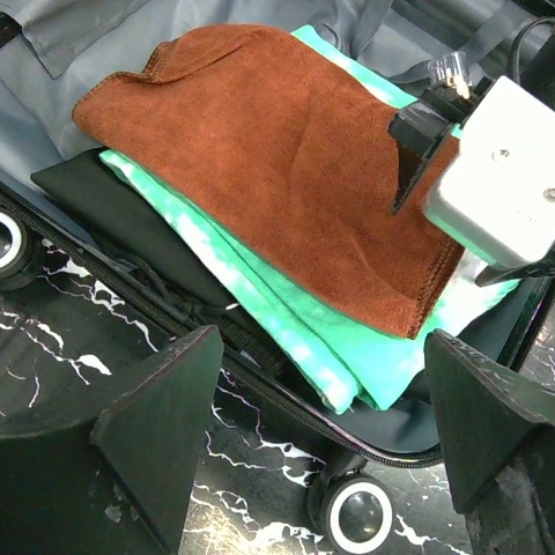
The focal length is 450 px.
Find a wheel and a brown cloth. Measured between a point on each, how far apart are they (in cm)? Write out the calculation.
Wheel: at (356, 509), depth ≈ 31.4 cm
Brown cloth: at (236, 112), depth ≈ 33.5 cm
Difference in the image plane ≈ 29.9 cm
Depth difference = 33.5 − 31.4 = 2.1 cm
Distance = √(difference in the image plane² + depth difference²) = √(29.9² + 2.1²) = 30.0 cm
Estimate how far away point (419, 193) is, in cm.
32.8
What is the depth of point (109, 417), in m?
0.077
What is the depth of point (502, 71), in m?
0.439
